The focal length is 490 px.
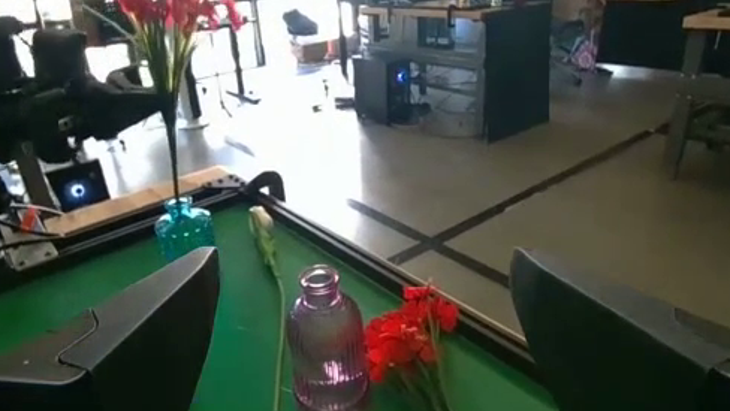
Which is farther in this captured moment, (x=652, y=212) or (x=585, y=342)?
(x=652, y=212)

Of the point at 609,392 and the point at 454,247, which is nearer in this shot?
the point at 609,392

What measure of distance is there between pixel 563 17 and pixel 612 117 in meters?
1.288

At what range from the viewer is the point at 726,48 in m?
2.406

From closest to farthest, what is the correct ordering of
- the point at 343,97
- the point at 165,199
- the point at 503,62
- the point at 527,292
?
the point at 527,292, the point at 165,199, the point at 503,62, the point at 343,97

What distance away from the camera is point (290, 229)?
2.296 feet

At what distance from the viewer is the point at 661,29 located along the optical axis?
4.446 m

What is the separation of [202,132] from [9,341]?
12.487ft

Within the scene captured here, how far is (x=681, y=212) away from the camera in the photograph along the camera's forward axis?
243.0cm

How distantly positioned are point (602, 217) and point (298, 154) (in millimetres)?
1985

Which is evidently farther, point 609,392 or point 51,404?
point 609,392

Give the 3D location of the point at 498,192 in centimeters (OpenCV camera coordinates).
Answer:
(73.4, -7.8, 274.2)

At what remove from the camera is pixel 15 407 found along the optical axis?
0.145 ft

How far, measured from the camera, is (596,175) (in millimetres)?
2871

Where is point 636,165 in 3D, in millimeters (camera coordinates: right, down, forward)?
(1598, -243, 2965)

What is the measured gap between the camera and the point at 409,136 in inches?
144.50

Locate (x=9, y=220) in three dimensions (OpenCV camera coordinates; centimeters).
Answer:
(-49.3, 2.1, 63.7)

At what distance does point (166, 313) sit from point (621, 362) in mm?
71

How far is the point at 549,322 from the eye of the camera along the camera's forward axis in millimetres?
94

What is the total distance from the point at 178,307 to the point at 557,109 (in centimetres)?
436.5

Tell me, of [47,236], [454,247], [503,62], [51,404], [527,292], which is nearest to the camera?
[51,404]

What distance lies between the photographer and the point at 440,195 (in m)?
2.744

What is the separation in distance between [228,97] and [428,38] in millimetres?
2174
